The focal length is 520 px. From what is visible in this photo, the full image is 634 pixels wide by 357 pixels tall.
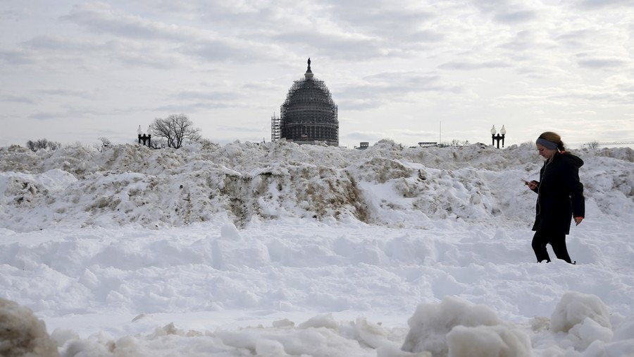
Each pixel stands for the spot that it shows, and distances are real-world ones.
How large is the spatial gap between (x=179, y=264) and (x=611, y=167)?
42.3ft

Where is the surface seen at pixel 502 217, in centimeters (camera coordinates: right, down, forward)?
(430, 91, 1212)

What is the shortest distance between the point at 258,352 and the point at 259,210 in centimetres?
850

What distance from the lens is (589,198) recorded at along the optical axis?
12344 millimetres

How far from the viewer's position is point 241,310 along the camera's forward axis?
13.5 ft

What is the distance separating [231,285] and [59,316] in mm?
1386

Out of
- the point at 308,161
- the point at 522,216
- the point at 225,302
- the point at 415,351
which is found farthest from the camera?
the point at 308,161

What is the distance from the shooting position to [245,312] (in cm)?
405

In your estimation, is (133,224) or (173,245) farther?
(133,224)

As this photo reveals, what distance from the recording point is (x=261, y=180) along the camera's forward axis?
476 inches

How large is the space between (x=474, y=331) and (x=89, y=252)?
474 cm

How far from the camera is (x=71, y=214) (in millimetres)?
10695

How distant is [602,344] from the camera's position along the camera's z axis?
7.71 feet

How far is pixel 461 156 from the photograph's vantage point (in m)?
24.1

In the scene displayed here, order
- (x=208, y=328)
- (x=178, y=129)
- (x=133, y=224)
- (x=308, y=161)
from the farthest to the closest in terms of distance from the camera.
(x=178, y=129), (x=308, y=161), (x=133, y=224), (x=208, y=328)

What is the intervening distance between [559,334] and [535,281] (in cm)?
202

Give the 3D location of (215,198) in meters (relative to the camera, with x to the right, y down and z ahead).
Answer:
(-2.18, 0.43, 11.27)

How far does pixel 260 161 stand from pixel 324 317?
662 inches

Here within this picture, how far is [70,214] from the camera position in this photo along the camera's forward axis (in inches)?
420

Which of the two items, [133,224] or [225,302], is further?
[133,224]

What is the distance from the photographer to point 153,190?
11398mm

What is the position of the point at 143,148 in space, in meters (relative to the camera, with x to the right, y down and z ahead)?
(-7.27, -1.25, 21.92)

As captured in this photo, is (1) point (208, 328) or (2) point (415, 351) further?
(1) point (208, 328)
